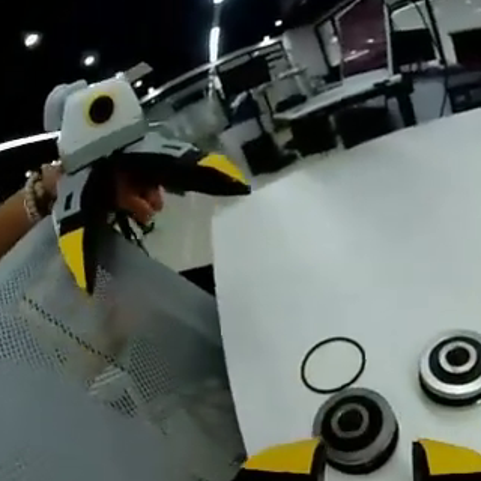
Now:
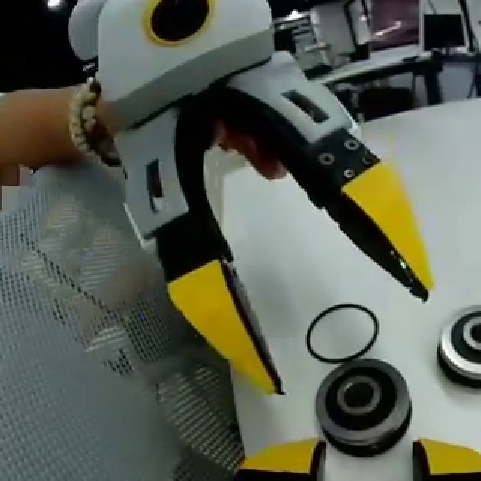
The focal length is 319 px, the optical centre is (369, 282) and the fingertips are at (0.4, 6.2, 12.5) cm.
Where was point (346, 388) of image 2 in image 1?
[338, 415]
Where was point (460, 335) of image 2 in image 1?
[437, 361]
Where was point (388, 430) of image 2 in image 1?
[378, 450]
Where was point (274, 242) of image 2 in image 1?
[261, 279]
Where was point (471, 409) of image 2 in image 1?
[453, 425]
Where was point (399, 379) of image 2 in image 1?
[385, 405]
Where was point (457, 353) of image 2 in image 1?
[435, 378]
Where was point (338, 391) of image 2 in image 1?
[332, 418]
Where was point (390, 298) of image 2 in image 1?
[372, 329]
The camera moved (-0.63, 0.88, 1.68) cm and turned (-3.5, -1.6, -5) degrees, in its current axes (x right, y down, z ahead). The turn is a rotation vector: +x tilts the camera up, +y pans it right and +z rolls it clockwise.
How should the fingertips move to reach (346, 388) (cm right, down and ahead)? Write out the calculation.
In image 1: (338, 415)
Lens distortion: small
Without the rotation = (338, 415) rotated by (3.5, 1.6, 5) degrees = (337, 390)
Shift in x = 337 - 346 = -9 px, too small to triangulate
Estimated depth ≈ 13.2 cm
Right of the camera ≈ -1.0 cm
Down from the camera ≈ 4.6 cm
Offset = (right, down, depth) - fingertips = (-1.0, 4.6, 13.2) - (0.4, 6.2, 12.5) = (-1.4, -1.6, 0.7) cm
Between the fingers? maybe
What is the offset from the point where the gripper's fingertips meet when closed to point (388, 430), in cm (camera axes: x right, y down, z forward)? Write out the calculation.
In image 1: (378, 450)
Lens distortion: too large to triangulate
Estimated depth ≈ 11.6 cm
Right of the camera ≈ 0.7 cm
Down from the camera ≈ 5.9 cm
Offset = (right, down, depth) - fingertips = (0.7, 5.9, 11.6) - (0.4, 6.2, 12.5) = (0.3, -0.3, -0.9) cm
Between the fingers? yes
